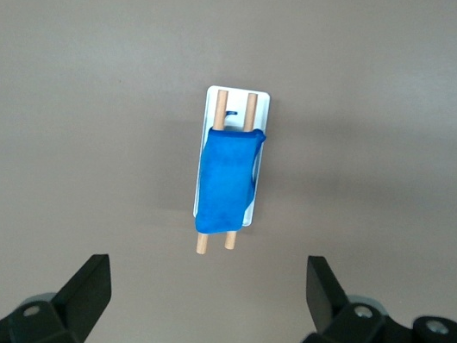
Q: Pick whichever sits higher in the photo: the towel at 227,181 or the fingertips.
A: The towel at 227,181 is higher in the photo.
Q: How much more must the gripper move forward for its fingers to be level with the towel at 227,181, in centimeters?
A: Around 31.2 cm to go.
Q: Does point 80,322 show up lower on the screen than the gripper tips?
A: Yes.
